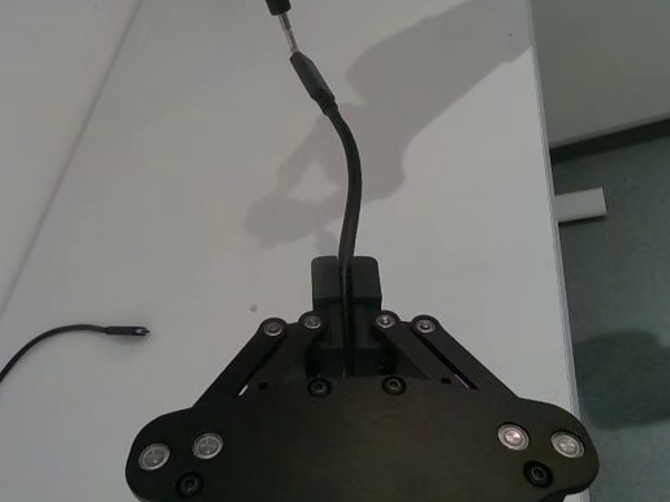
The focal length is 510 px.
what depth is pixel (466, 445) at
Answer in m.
The depth is 0.111m.
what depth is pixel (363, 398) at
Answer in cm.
Close to 12.0cm.
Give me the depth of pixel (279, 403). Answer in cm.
About 11.9cm from the camera.
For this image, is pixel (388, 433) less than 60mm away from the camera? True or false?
false
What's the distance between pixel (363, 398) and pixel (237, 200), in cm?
That's roughly 28.4cm.
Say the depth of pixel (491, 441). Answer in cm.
The camera is 11.2cm from pixel (491, 441).
